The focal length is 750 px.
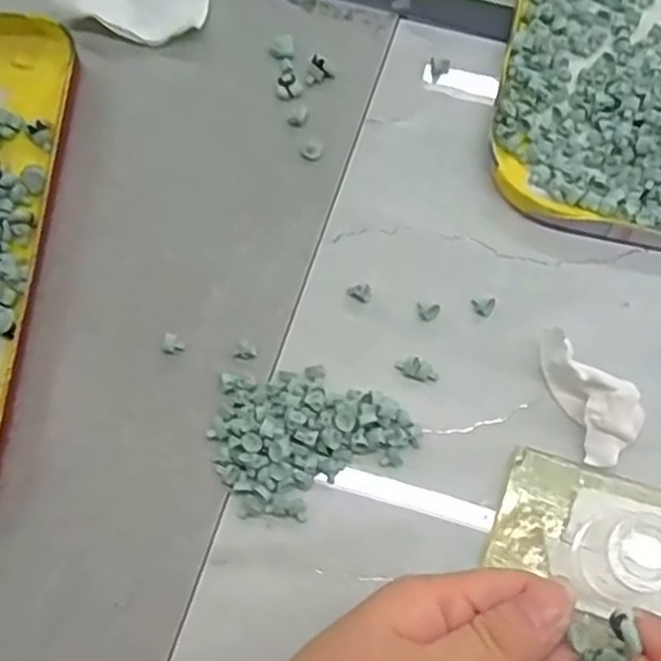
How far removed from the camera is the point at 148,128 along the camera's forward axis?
1.237 ft

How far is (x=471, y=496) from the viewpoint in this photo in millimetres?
300

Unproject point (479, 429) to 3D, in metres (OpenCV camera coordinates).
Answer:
(0.063, 0.042, 0.310)

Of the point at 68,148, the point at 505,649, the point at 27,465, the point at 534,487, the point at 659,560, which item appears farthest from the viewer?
the point at 68,148

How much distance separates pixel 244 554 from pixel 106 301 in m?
0.129

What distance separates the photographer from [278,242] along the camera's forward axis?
1.149ft

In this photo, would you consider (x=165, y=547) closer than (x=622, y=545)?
No

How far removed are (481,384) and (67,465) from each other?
0.178 meters

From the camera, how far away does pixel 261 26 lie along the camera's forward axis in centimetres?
39.2

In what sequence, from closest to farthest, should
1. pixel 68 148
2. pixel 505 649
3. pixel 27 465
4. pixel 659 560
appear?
1. pixel 505 649
2. pixel 659 560
3. pixel 27 465
4. pixel 68 148

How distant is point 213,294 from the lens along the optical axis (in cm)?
34.2

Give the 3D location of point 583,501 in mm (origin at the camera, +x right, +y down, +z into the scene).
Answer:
(101, 68, 287)

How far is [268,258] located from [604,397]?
160 mm

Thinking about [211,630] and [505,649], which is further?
[211,630]

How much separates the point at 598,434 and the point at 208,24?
0.273 m

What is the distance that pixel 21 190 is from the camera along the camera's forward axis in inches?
14.33

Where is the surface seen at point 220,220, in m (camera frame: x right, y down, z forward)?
(-0.049, -0.049, 0.356)

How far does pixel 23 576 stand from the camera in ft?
1.007

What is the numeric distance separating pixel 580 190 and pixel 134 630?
0.265 m

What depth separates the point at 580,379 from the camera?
29.4 centimetres

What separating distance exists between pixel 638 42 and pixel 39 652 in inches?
14.87

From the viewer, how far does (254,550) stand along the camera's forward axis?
0.305 metres

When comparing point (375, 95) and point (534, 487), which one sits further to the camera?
point (375, 95)
